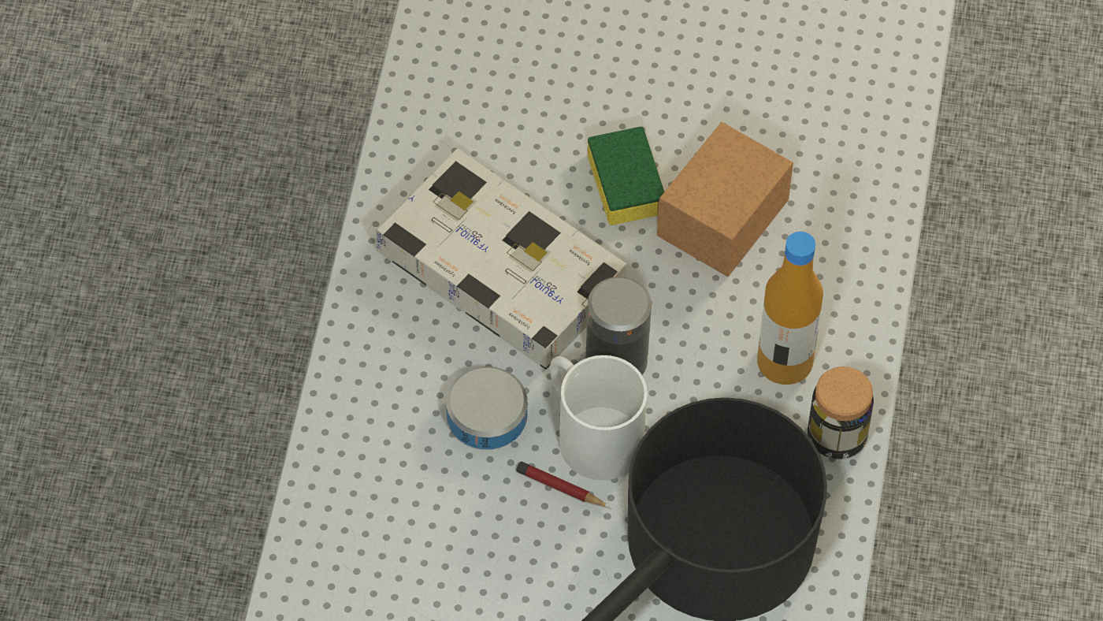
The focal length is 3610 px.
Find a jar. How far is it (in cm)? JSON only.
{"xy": [841, 412], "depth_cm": 369.9}
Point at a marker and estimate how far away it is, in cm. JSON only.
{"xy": [558, 484], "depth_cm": 374.6}
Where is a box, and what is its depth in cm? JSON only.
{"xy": [724, 198], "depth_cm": 385.5}
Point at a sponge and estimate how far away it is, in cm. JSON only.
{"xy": [625, 175], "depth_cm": 391.8}
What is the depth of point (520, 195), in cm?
389.1
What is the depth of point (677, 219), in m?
3.866
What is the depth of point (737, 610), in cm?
365.8
